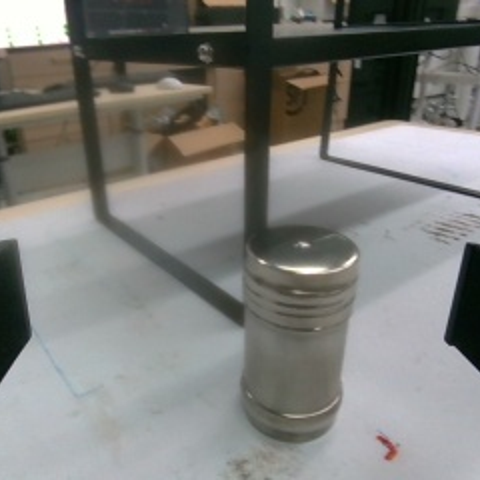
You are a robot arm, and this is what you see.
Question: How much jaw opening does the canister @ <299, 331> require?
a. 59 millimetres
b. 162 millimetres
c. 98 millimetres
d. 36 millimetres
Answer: d

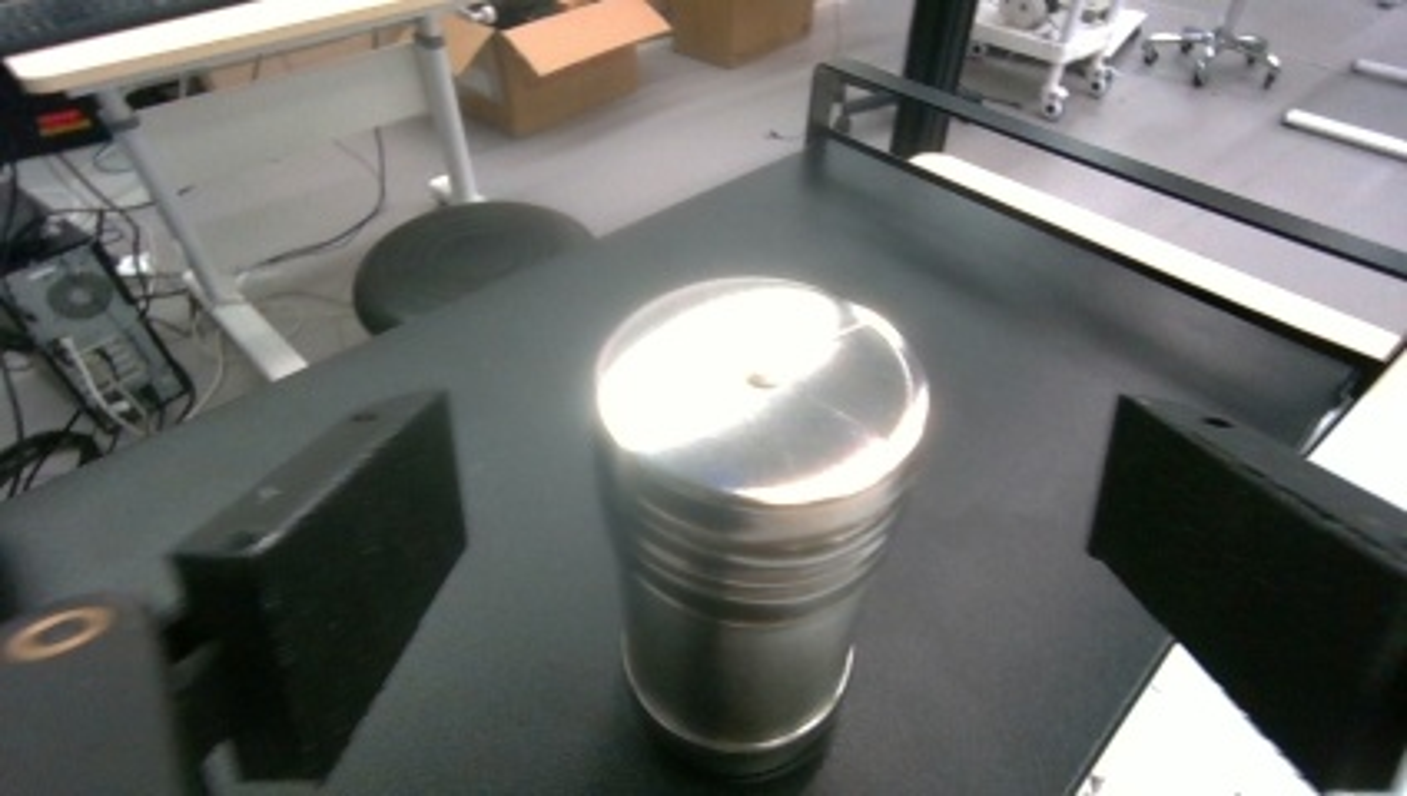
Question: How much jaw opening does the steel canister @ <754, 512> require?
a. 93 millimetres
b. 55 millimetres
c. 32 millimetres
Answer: c

